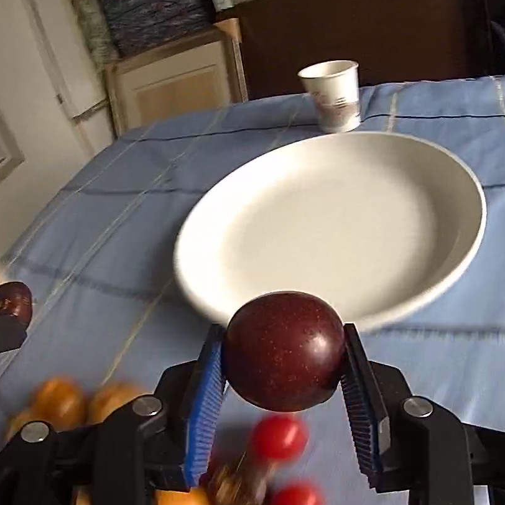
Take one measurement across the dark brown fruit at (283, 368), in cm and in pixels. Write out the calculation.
Actual span ~ 3.7 cm
Opposite edges: (283, 291), (283, 411)
Apparent span = 411 - 291 = 120 px
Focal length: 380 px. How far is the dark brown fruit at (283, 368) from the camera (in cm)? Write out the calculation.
Distance from the camera = focal length * actual span / apparent span = 380 * 3.7 / 120 = 11.7 cm
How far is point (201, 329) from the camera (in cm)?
29.0
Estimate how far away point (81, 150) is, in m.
1.474
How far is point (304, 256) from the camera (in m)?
0.316
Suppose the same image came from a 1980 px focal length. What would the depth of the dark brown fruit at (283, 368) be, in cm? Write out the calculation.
Distance from the camera = focal length * actual span / apparent span = 1980 * 3.7 / 120 = 61.0 cm
